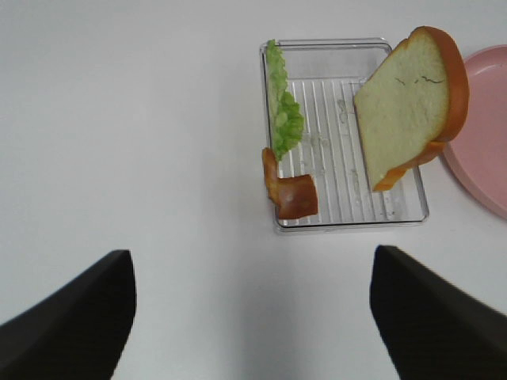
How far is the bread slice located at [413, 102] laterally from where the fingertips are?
Laterally, the bread slice located at [413, 102] lies away from the gripper tips by 5.3 inches to the right.
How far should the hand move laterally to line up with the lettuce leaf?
The side-to-side move that centers the gripper on the lettuce leaf is 1.3 inches to the right.
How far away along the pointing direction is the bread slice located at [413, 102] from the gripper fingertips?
The bread slice located at [413, 102] lies ahead of the gripper tips, along the gripper axis, by 8.6 inches.
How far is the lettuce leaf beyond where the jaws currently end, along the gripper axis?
In the gripper's forward direction, the gap from the tips to the lettuce leaf measures 9.1 inches.
